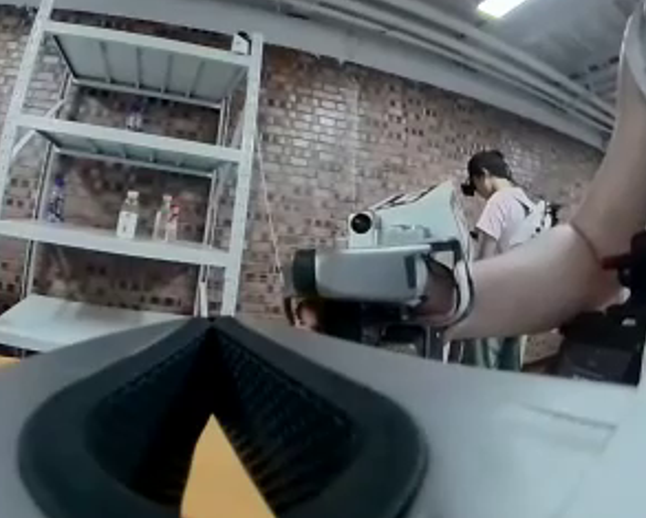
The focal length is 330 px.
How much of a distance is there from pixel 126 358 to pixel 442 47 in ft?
10.57

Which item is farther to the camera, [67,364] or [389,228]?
[389,228]

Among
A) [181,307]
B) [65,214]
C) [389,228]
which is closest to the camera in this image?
[389,228]

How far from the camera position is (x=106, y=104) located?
5.003 ft

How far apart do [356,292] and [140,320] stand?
1705 mm

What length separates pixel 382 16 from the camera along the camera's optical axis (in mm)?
2080

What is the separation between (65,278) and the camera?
151.7 centimetres

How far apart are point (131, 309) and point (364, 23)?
2547 millimetres

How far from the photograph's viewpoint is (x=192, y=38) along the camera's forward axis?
5.875 ft

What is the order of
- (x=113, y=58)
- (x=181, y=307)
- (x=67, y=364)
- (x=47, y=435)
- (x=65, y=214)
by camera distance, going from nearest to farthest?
(x=47, y=435), (x=67, y=364), (x=113, y=58), (x=65, y=214), (x=181, y=307)

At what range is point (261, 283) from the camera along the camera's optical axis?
7.211 ft

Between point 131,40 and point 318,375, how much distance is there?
153.4 centimetres

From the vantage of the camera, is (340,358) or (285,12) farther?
(285,12)

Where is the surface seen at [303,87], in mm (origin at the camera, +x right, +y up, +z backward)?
(-85, 1216, -2212)

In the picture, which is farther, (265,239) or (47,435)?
(265,239)

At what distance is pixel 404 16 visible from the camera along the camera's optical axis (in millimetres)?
2195

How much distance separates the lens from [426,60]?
9.028 ft

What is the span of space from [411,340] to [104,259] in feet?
6.08

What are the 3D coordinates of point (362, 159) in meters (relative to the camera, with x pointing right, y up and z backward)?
(0.319, 0.721, -2.503)

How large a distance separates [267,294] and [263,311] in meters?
0.12

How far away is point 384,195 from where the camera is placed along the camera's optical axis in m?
2.62

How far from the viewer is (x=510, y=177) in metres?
1.91

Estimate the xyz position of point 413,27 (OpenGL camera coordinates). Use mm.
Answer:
(808, 1665, -2228)
